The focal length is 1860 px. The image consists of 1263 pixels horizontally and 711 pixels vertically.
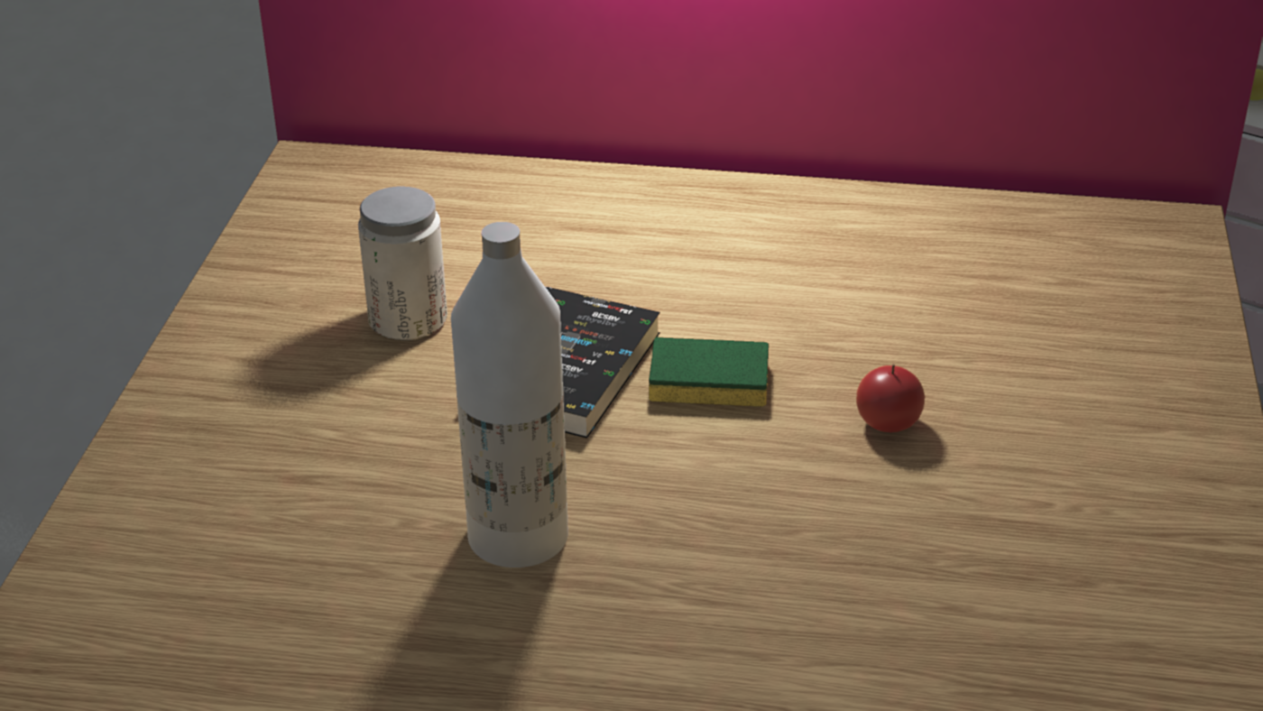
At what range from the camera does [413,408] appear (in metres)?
1.782

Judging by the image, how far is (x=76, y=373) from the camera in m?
3.177

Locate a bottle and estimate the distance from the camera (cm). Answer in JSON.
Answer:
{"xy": [511, 407], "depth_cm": 149.7}

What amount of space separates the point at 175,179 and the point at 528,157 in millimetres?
1703

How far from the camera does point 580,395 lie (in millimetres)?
1754

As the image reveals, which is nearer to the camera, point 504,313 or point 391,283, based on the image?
point 504,313

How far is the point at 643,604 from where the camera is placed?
5.119 feet

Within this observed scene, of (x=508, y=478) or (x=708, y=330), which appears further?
(x=708, y=330)

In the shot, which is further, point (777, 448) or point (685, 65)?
point (685, 65)

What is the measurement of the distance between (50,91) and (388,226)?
2483 millimetres

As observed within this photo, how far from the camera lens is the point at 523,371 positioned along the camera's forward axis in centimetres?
148.0

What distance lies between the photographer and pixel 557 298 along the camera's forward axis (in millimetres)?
1887

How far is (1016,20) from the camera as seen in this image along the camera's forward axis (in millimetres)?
2006

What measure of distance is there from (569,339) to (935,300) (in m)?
0.389

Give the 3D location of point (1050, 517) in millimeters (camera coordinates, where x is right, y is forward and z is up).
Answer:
(370, 1645, -143)

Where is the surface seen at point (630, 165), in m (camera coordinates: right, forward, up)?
(-0.002, 2.155, 0.220)

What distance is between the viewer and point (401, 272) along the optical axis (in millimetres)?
1819

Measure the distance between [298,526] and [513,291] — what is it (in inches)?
13.38
